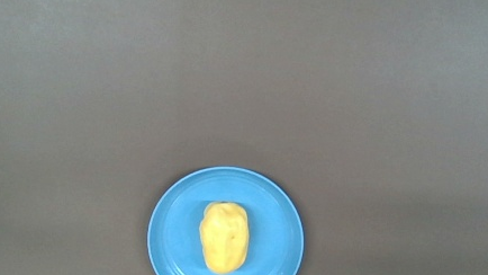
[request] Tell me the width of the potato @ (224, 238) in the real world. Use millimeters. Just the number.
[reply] 58
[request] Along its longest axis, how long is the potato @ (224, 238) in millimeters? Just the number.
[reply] 88
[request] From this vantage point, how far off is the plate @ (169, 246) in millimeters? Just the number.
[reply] 570
